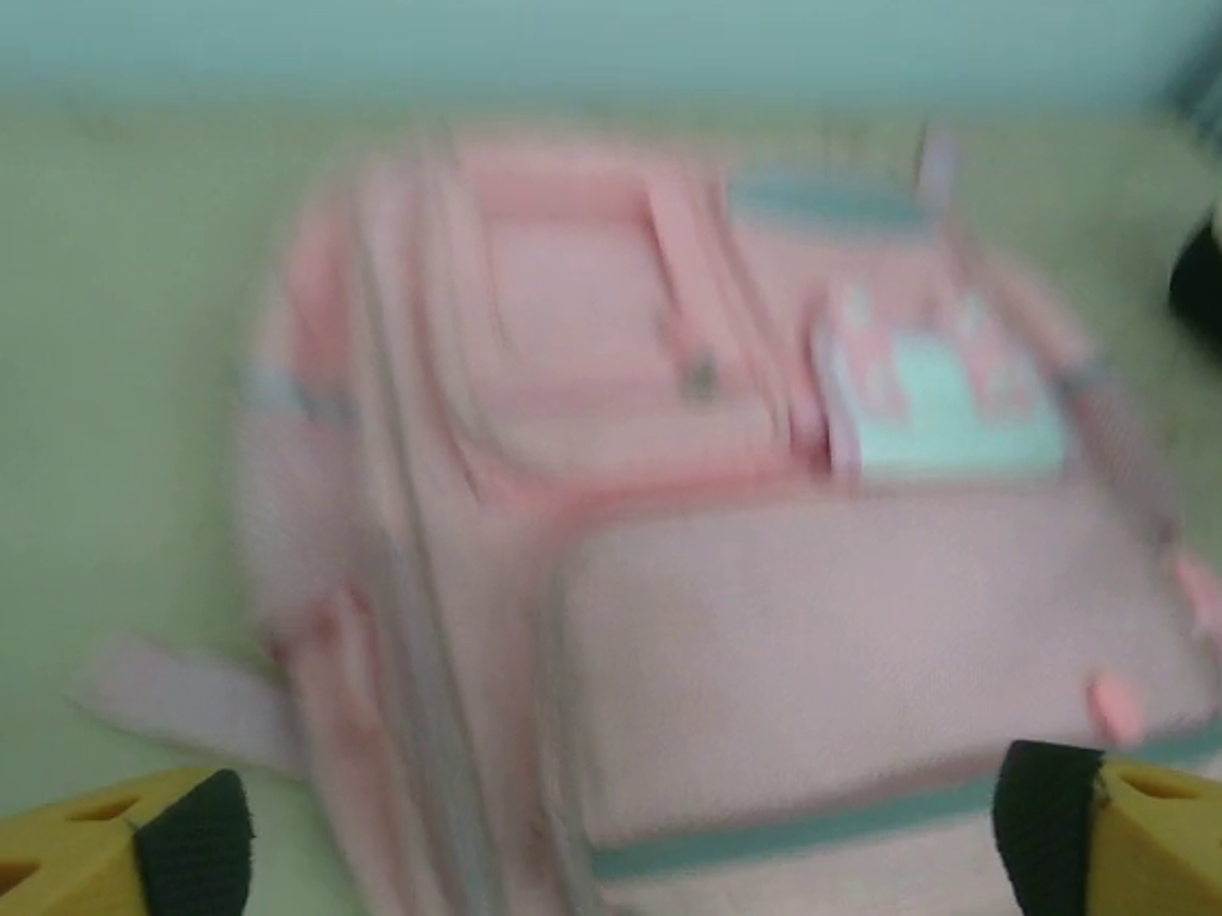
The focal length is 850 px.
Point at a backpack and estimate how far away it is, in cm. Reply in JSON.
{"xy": [695, 500], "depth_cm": 26.6}
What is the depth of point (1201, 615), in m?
0.297
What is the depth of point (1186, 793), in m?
0.077
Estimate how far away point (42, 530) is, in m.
0.297
